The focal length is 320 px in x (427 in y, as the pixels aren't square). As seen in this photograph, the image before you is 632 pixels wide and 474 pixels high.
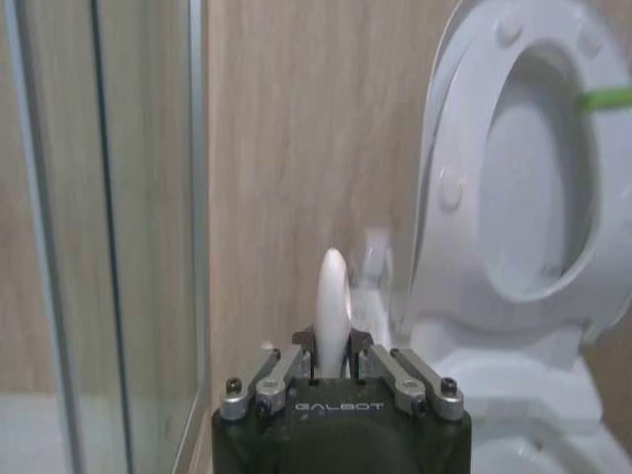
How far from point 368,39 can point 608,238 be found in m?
0.562

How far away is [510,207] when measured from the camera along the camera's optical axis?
57.5cm

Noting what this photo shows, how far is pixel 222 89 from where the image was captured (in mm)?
764

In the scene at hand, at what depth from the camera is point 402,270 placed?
0.546 m

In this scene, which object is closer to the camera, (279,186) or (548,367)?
(548,367)

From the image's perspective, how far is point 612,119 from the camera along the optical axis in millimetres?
502

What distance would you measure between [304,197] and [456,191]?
43.0 centimetres

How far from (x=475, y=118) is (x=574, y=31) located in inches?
7.67

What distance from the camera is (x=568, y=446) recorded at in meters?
0.522

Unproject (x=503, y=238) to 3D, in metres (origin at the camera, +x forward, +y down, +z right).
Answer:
(0.578, -0.005, 0.332)

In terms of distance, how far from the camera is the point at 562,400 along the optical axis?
0.547m

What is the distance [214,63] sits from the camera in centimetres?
75.1

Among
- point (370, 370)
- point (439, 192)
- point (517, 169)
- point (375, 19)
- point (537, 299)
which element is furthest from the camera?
point (375, 19)

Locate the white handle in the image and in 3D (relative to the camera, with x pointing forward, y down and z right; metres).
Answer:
(332,291), at (0.174, 0.020, 0.007)

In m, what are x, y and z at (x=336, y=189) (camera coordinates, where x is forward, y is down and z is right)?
(0.845, -0.104, 0.044)

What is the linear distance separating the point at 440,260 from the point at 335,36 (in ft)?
1.626

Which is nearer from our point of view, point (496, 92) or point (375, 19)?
point (496, 92)

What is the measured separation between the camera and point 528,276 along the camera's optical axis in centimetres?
57.7
